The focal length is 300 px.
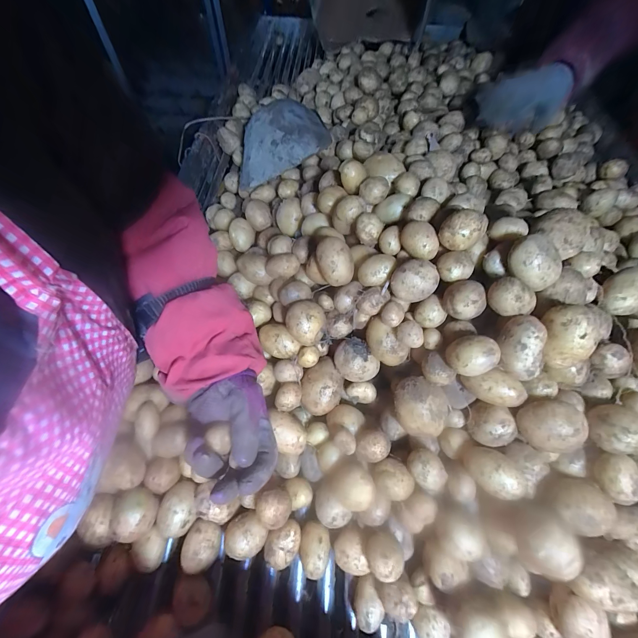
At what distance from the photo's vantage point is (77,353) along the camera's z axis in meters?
0.171

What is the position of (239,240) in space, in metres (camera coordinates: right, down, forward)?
(-0.129, -0.127, 0.481)

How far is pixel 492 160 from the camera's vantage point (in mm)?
591

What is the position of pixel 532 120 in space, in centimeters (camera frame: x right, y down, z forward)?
(42.4, -39.3, 59.0)

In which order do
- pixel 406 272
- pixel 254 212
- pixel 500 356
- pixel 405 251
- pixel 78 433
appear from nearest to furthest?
pixel 78 433 → pixel 500 356 → pixel 406 272 → pixel 405 251 → pixel 254 212

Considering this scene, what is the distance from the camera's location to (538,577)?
0.962ft

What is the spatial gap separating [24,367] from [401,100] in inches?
32.35

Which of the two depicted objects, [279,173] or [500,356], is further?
[279,173]

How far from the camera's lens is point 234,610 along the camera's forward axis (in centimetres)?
30.1

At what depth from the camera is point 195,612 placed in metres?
0.295

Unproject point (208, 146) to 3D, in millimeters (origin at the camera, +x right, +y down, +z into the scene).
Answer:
(-264, -411, 709)

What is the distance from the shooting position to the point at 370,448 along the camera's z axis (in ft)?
1.064

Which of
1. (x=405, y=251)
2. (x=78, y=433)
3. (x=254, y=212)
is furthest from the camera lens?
(x=254, y=212)

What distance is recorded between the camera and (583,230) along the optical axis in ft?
0.981

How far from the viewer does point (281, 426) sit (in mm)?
351

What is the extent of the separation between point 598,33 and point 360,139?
0.513m

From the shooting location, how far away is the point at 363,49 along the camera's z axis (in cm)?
91.7

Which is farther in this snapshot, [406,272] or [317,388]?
[317,388]

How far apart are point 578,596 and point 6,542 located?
414 millimetres

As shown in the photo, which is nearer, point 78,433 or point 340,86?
point 78,433

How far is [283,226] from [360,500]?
0.387 metres

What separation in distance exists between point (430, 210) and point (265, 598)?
0.457 metres

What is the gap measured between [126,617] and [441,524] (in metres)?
0.314
